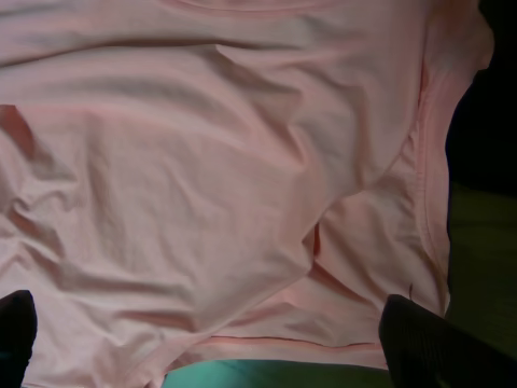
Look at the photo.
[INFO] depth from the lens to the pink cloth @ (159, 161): 306 mm
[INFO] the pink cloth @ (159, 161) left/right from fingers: Left by 43 mm
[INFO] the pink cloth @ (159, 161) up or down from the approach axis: Down
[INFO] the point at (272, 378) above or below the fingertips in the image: Below
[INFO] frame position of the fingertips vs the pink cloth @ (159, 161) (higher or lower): Lower
